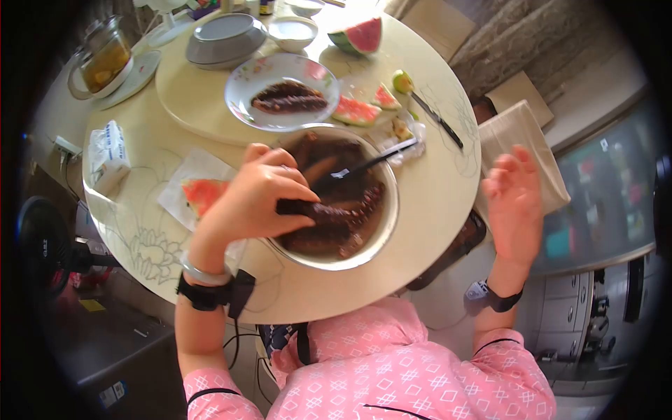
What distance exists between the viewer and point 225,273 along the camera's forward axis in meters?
0.225

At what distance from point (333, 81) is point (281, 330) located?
52.1 centimetres

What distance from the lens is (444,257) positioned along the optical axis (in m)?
0.729

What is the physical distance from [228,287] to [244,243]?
0.084 metres

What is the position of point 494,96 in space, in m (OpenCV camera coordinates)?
(1.051, -0.774, 1.084)

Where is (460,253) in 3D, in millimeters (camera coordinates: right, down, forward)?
(475, 193, 773)

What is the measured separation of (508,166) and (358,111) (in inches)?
10.79

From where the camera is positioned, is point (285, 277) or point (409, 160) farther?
point (409, 160)

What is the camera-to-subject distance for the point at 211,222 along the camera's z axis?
194 millimetres

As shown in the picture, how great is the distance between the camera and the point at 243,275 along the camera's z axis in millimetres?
248

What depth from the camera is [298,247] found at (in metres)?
0.260

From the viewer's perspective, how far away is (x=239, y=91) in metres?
0.296

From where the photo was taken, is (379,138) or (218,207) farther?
(379,138)

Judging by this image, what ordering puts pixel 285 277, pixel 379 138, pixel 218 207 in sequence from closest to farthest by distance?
pixel 218 207, pixel 285 277, pixel 379 138

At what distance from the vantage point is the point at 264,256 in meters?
0.306

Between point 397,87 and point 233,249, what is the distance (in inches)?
18.33

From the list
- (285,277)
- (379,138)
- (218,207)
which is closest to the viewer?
(218,207)

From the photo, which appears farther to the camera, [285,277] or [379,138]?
[379,138]

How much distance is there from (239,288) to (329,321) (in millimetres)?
211

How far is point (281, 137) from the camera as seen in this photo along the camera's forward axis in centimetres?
28.0

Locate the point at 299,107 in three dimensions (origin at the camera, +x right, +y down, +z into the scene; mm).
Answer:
(-73, -163, 319)

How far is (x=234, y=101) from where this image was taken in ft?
0.941

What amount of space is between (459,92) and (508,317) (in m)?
0.695
